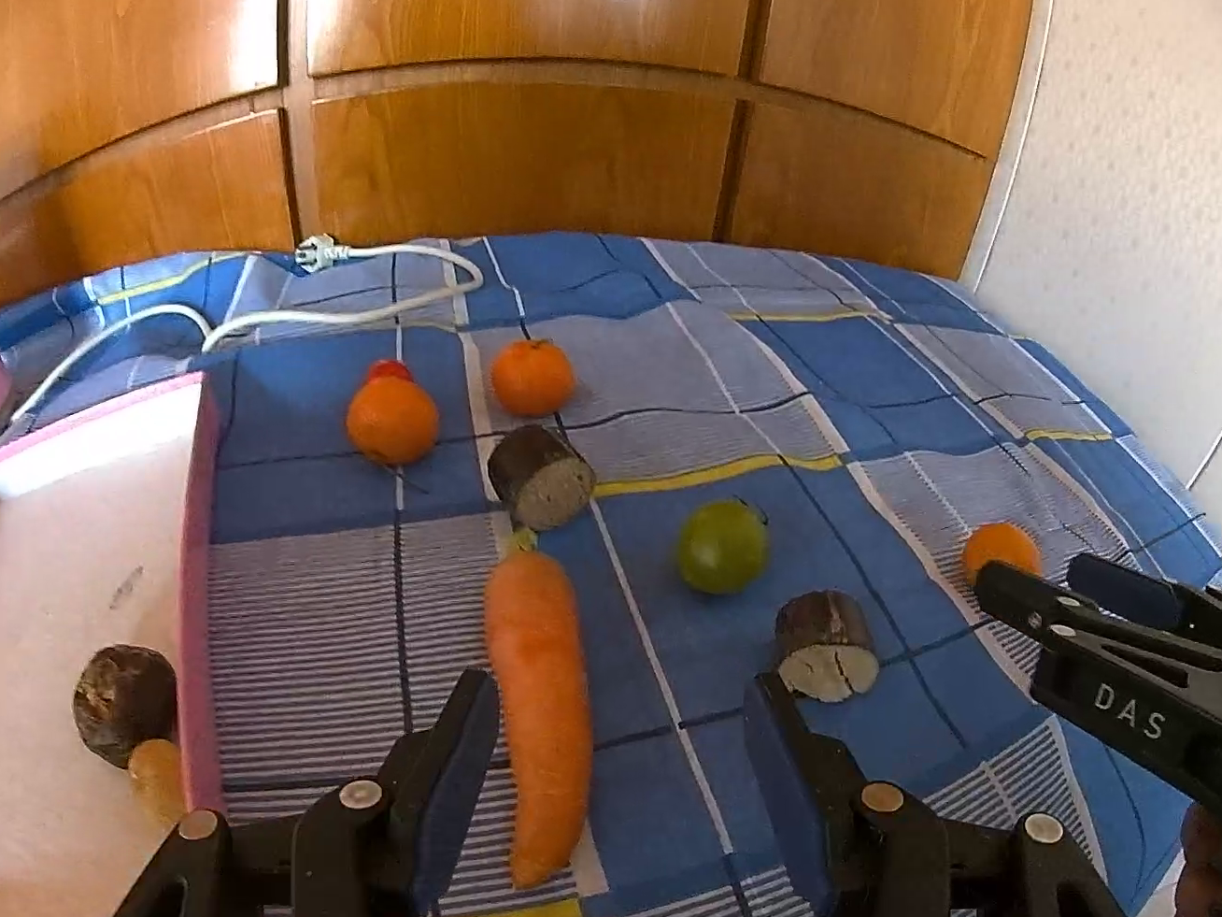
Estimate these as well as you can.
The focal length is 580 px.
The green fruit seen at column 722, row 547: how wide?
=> 3.2 centimeters
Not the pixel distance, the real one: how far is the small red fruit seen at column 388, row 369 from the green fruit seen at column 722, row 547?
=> 17.0 centimeters
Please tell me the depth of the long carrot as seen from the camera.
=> 14.4 centimeters
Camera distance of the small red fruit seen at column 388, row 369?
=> 24.2 centimeters
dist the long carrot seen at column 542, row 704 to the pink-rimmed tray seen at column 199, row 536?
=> 14.6 centimeters
